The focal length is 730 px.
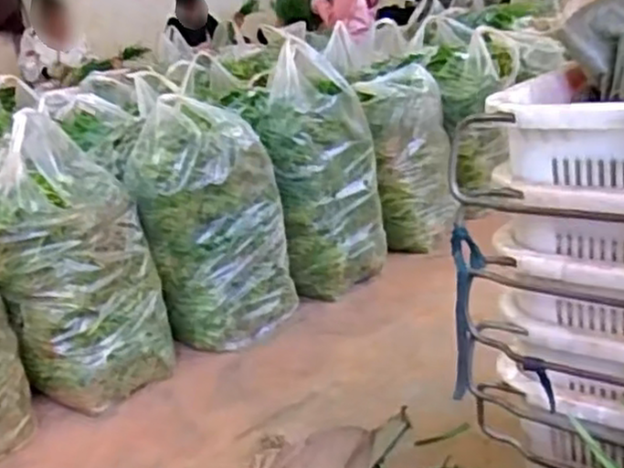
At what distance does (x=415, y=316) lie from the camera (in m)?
1.727

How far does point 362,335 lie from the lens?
5.498 ft

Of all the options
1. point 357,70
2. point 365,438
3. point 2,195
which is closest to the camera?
point 365,438

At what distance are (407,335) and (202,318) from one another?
0.467m

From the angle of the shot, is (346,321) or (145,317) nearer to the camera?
(145,317)

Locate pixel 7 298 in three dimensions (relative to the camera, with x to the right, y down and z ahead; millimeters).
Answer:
(-588, 124, 1401)

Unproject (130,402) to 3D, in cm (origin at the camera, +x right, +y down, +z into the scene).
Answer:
(-38.3, 35.5, 152.7)

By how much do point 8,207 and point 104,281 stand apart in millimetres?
237

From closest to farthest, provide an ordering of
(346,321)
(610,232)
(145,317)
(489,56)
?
(610,232) → (145,317) → (346,321) → (489,56)

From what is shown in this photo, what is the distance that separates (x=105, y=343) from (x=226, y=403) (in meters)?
0.275

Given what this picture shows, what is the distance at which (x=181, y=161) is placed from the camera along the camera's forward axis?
153.3 centimetres

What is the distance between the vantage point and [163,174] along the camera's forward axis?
5.040 feet

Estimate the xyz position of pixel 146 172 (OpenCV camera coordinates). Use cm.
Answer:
(-35.0, -13.1, 153.7)

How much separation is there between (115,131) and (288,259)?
0.505 m

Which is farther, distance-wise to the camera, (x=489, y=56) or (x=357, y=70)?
(x=357, y=70)

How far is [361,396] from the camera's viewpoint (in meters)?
1.493

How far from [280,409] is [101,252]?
479 mm

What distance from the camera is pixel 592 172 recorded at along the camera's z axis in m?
0.698

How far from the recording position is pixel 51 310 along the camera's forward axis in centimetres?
142.7

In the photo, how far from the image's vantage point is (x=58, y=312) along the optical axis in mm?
1433

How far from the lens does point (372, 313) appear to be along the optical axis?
178.0cm

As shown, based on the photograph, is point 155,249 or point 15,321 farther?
point 155,249

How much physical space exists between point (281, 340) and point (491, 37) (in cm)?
123.9
